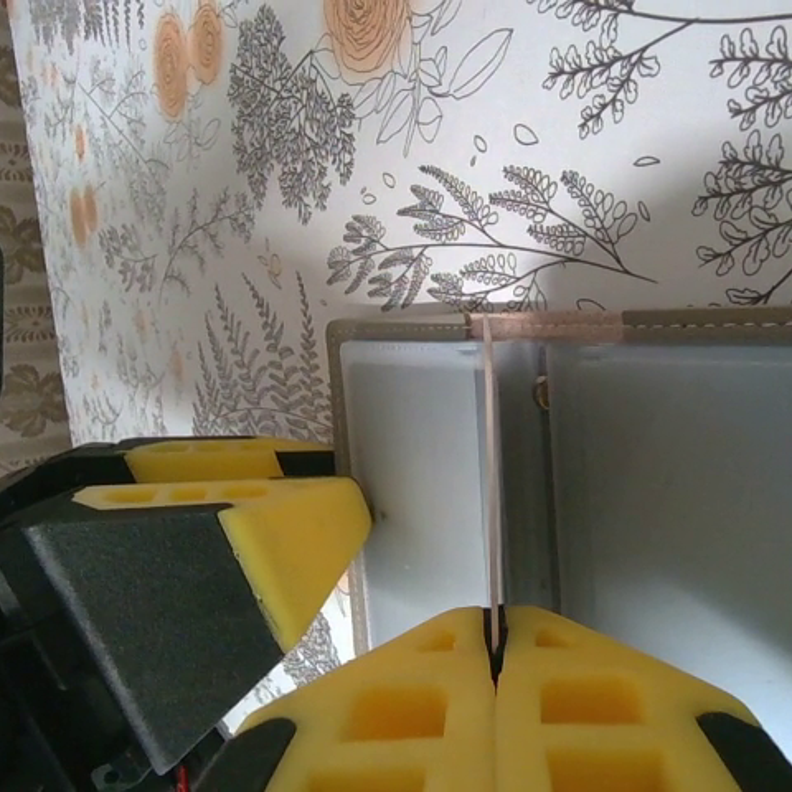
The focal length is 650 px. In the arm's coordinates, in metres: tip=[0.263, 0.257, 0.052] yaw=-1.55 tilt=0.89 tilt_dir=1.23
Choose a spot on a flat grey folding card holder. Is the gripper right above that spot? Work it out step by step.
Flat grey folding card holder: pixel (746, 528)
Where the gripper would land: (632, 574)
Gap right in the picture ≈ 0.020 m
Gap up in the picture ≈ 0.014 m
Picture right, in the arm's axes = (cos(yaw), sin(yaw)) = (cos(-1.55), sin(-1.55)) = (0.021, -1.000)
Picture up, in the arm's axes = (-sin(yaw), cos(yaw)) = (1.000, 0.021)
Move = gap right × picture right + gap up × picture up = 0.020 × (0.021, -1.000) + 0.014 × (1.000, 0.021) = (0.014, -0.020) m
Target = tip + move = (0.263, 0.257) + (0.014, -0.020) = (0.277, 0.237) m
Distance to move = √(0.014² + (-0.020)²) = 0.024 m
Lined up (within 0.02 m)? 0.024 ≥ 0.02, so no
